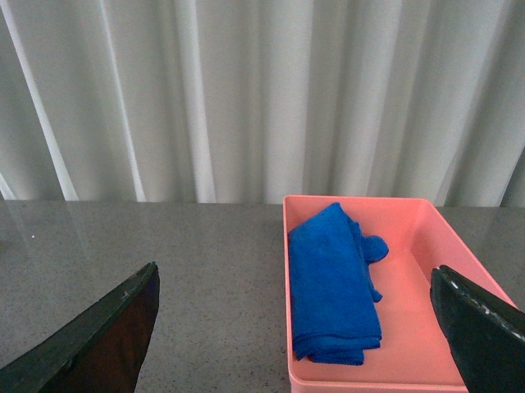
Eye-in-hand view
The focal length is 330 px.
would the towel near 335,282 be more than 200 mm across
Nope.
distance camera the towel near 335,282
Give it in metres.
0.420 m.
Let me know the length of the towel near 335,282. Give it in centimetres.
22.4 cm.
